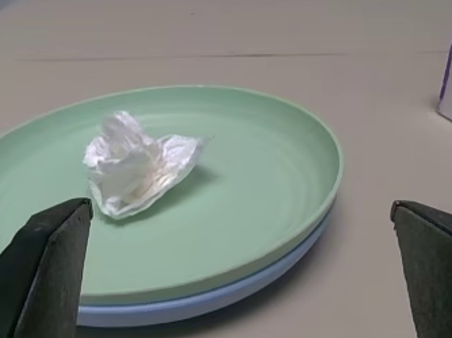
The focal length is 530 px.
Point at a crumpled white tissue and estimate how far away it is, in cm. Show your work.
Location: (138, 165)
Edge pixels: (84, 153), (176, 184)
Size in the image = √((176 - 84)² + (184 - 153)²) = 97 px
Real size ≈ 4.7 cm
Depth = focal length × real size / size in the image = 530 × 4.7 / 97 = 25.7 cm
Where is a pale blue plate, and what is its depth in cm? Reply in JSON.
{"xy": [188, 306], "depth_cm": 19.3}
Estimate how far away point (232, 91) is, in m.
0.33
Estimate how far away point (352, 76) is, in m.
0.43
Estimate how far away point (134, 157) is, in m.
0.25
